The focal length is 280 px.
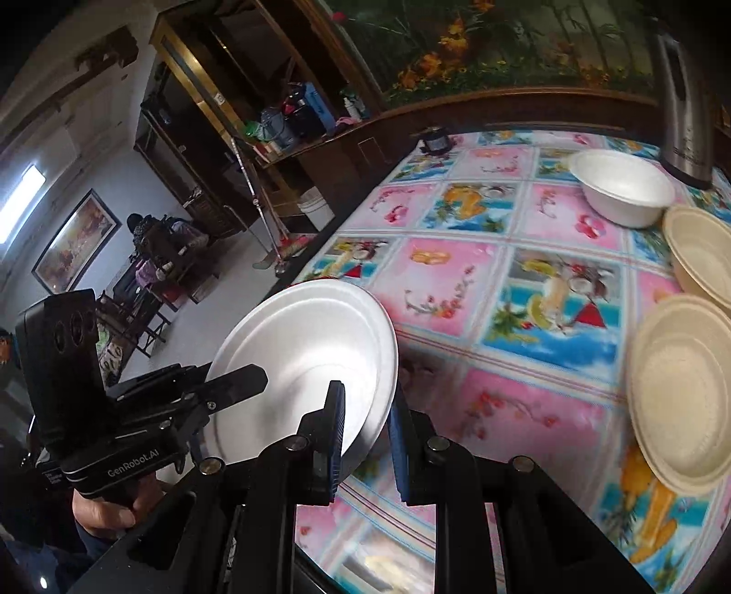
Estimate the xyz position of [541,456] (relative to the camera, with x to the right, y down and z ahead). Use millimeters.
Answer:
(127, 99, 150)

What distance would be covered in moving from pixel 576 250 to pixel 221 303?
273.8 cm

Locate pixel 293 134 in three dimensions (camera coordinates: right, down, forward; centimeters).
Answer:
(-43.4, -117.4, 150.3)

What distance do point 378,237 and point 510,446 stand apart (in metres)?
0.33

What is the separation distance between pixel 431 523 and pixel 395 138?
5.261 ft

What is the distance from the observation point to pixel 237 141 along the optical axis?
180.6cm

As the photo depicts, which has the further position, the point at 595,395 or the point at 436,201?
the point at 436,201

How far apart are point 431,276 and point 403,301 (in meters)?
0.04

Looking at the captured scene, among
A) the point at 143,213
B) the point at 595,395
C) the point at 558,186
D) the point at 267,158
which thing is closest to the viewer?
the point at 595,395

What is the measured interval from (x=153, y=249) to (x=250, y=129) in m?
1.65

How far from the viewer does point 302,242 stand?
2.25 m

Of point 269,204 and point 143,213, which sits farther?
point 143,213

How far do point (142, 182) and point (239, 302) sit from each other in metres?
3.54

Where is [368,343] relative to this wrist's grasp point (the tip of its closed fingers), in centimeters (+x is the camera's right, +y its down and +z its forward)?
(0.3, -2.1, 2.2)

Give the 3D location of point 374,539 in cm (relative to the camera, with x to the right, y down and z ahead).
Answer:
(1.0, 16.8, 16.1)

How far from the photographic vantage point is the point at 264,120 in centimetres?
144.6

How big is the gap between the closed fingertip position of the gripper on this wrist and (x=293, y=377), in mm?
75

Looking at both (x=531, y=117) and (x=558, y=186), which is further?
(x=531, y=117)

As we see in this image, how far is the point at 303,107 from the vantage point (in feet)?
4.53

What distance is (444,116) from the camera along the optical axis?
3.433ft

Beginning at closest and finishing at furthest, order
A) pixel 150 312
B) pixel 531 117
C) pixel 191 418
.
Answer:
pixel 191 418
pixel 531 117
pixel 150 312

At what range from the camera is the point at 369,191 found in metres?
0.54

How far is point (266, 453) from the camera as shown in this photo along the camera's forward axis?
0.233 ft

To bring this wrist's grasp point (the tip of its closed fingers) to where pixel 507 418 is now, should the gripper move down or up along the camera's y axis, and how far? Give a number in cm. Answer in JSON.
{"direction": "down", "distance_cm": 4.1}

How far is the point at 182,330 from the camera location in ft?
8.59

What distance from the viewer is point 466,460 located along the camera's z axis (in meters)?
0.07

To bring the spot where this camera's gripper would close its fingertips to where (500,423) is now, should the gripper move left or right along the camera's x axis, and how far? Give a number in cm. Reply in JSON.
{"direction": "right", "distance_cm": 10.3}
